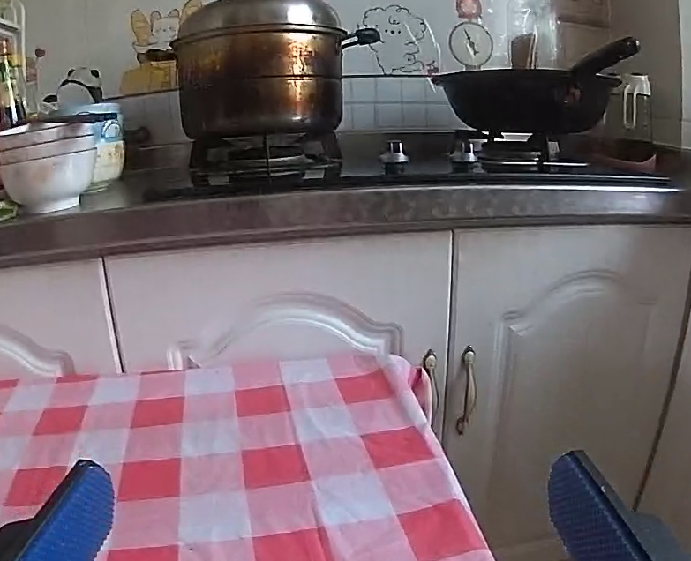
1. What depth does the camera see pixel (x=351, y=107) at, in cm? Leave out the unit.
105.8
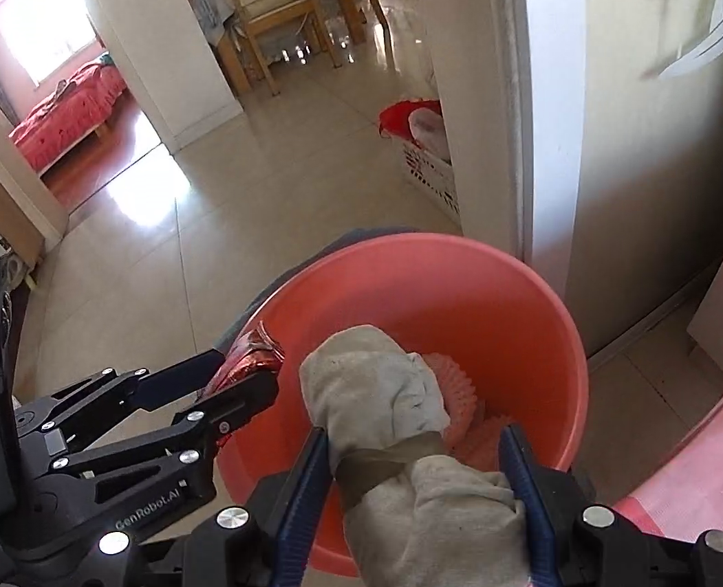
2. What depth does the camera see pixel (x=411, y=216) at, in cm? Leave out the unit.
106.9
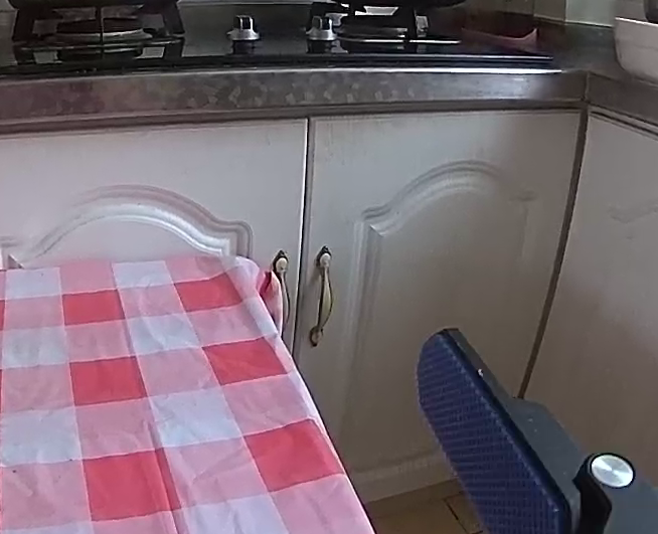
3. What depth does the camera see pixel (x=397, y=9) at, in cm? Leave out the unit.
84.0
